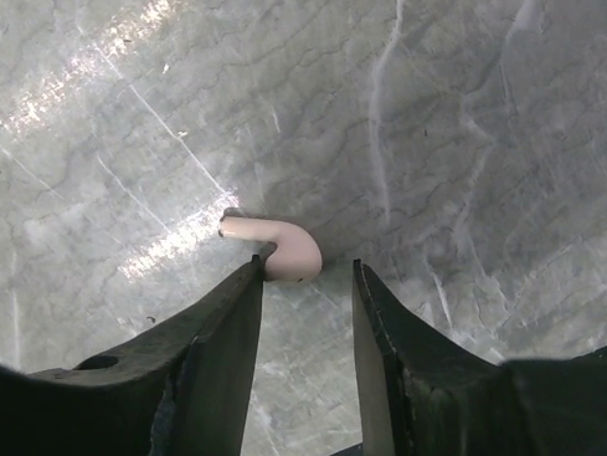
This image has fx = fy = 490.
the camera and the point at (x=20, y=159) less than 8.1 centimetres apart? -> no
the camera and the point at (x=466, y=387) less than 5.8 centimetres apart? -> yes
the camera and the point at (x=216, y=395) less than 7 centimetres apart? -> no
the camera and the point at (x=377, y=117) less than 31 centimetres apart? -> yes
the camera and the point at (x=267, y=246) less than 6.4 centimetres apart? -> no
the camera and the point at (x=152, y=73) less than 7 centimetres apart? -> no
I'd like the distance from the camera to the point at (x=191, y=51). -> about 12.4 centimetres
